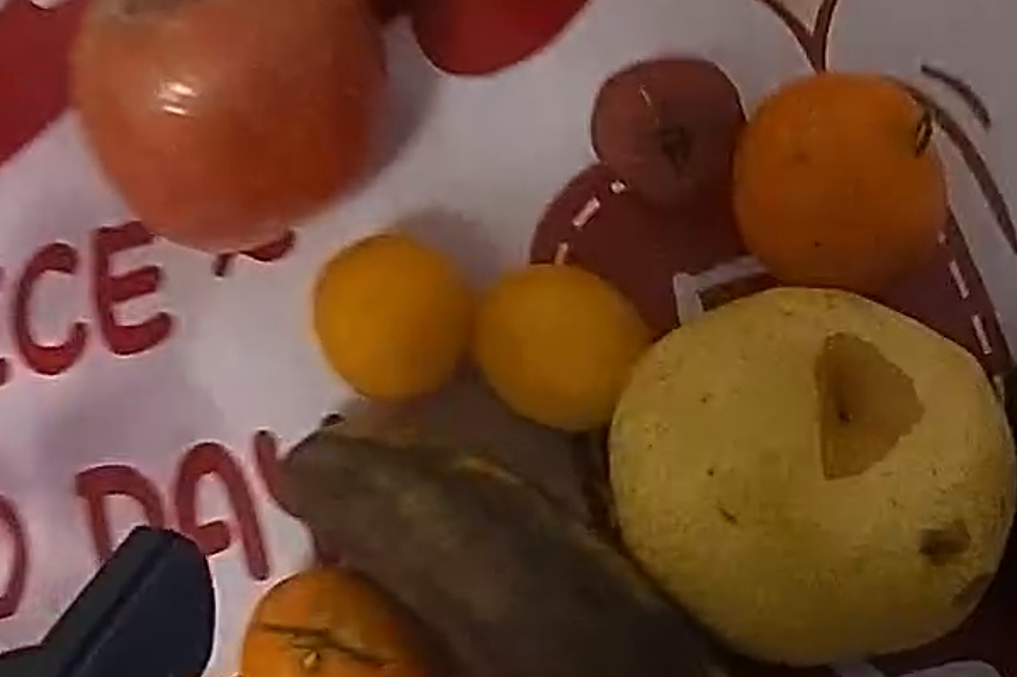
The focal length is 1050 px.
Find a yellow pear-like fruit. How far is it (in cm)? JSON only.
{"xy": [810, 460], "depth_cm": 16.0}
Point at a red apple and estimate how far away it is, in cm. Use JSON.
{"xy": [224, 70], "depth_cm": 18.4}
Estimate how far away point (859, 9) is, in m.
0.239
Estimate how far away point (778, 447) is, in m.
0.161
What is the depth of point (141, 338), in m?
0.223
